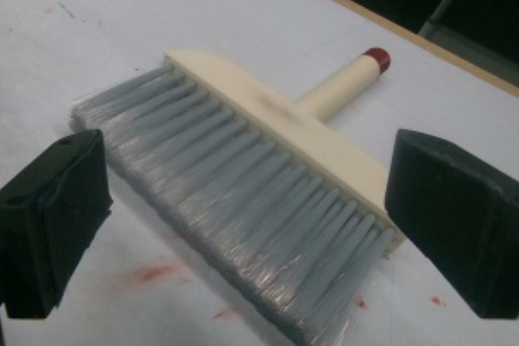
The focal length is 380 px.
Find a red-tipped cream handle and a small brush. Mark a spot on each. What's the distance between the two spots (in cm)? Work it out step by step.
Red-tipped cream handle: at (361, 73), depth ~ 26.8 cm
Small brush: at (260, 183), depth ~ 17.1 cm
Offset across the image ~ 10.8 cm
Depth offset = 26.8 - 17.1 = 9.7 cm
Total distance = sqrt(offset across the image**2 + depth offset**2) = sqrt(10.8**2 + 9.7**2) = 14.5 cm
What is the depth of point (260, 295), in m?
0.136
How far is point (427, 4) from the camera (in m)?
1.487
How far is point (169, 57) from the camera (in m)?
0.218
